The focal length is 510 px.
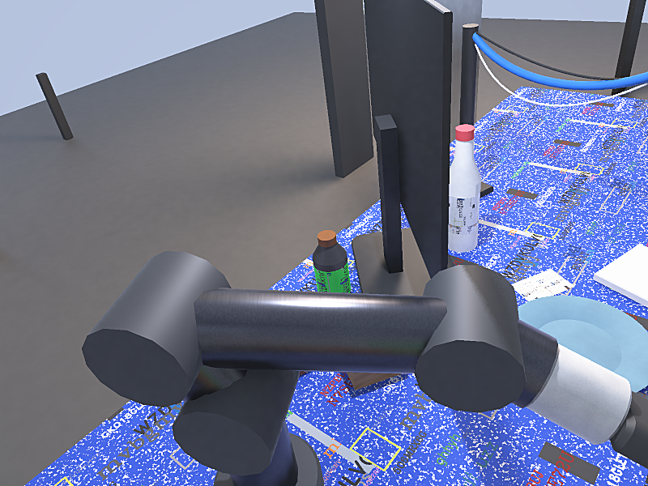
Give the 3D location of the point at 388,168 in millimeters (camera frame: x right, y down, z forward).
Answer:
(99, -115, 785)

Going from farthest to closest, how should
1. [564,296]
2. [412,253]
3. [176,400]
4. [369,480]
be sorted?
1. [412,253]
2. [564,296]
3. [369,480]
4. [176,400]

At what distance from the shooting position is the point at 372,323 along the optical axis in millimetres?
452

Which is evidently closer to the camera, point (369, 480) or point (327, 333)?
point (327, 333)

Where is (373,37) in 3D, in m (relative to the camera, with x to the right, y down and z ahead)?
(0.084, -0.352, 0.873)

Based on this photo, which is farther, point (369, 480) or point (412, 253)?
point (412, 253)

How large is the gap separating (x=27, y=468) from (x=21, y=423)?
7.28 inches

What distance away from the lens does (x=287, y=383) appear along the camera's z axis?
50.2 centimetres

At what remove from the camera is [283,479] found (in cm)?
54.4

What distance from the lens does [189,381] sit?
424 mm

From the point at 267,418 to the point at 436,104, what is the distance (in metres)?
0.341

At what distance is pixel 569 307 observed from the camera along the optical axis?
780mm

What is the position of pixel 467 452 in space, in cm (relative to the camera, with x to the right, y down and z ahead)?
(17.4, 25.4, 61.8)

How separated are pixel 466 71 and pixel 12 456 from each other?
1.586 m

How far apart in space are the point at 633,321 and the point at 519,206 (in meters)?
0.363

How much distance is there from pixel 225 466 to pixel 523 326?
310 millimetres

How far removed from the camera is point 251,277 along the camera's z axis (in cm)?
204.0

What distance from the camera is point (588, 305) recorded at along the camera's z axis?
2.544 feet

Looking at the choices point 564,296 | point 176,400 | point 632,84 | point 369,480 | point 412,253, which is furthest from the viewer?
point 412,253

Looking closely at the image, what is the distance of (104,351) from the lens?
421 mm

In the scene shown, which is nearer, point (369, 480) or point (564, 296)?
point (369, 480)

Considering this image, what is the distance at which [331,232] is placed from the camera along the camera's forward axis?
81.5 cm

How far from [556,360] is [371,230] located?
60.9 cm
